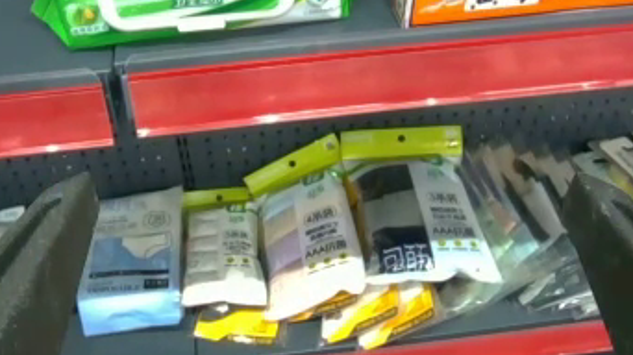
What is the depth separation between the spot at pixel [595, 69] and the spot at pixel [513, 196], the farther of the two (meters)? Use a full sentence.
The depth of the spot at pixel [513, 196] minus the depth of the spot at pixel [595, 69] comes out to 0.369 m.

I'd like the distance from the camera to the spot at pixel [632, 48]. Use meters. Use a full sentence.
Seen from the camera, the spot at pixel [632, 48] lies at a depth of 0.416 m.

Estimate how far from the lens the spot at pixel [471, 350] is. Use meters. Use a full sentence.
The distance between the camera and the spot at pixel [471, 350] comes out to 0.685 m.

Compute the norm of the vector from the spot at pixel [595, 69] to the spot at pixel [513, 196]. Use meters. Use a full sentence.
The straight-line distance between the spot at pixel [595, 69] and the spot at pixel [513, 196] is 0.387 m.

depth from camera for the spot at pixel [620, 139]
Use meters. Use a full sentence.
The depth of the spot at pixel [620, 139] is 0.899 m.

